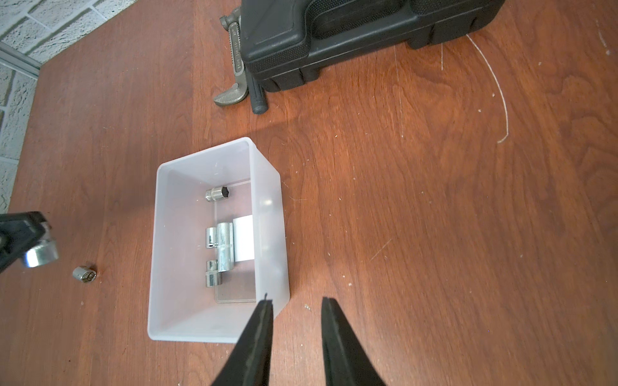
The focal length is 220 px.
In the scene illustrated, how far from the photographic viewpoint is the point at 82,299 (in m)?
0.330

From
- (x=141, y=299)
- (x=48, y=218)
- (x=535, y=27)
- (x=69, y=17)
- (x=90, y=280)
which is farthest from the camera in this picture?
(x=69, y=17)

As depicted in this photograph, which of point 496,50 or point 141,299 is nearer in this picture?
point 496,50

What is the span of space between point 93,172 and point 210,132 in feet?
0.881

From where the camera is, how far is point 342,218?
0.215 meters

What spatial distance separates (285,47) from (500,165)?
215mm

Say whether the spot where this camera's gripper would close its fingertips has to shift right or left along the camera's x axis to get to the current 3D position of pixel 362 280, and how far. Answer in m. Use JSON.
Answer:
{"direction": "right", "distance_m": 0.057}

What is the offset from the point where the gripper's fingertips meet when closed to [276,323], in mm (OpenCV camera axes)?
(-22, 73, 119)

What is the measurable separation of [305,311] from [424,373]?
0.340 feet

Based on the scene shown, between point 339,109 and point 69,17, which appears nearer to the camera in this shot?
point 339,109

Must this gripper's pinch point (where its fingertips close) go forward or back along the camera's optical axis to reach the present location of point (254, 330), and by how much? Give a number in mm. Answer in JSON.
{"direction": "back", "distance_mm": 21}

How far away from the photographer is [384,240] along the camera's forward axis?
0.652ft

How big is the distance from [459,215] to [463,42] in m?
0.158

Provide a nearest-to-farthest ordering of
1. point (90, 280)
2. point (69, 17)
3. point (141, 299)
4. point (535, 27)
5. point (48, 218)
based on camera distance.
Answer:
point (535, 27), point (141, 299), point (90, 280), point (48, 218), point (69, 17)

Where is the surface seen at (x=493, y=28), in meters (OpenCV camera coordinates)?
(0.185, -0.143, 0.205)

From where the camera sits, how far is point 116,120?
0.400 m

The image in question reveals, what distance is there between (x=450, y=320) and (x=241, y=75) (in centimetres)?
33.1

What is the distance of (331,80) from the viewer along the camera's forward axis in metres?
0.249

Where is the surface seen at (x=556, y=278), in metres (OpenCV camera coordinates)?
(0.189, 0.061, 0.159)

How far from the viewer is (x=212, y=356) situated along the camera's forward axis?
0.232 meters

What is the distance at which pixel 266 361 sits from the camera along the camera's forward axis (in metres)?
0.076

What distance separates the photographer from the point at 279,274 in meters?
0.195

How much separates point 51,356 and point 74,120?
0.416 meters

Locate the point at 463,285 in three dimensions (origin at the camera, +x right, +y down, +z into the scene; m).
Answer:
(0.133, 0.072, 0.175)

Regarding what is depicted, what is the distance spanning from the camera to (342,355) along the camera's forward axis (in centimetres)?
6.3

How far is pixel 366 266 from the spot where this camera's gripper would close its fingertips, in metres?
0.121

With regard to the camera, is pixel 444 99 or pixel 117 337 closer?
pixel 444 99
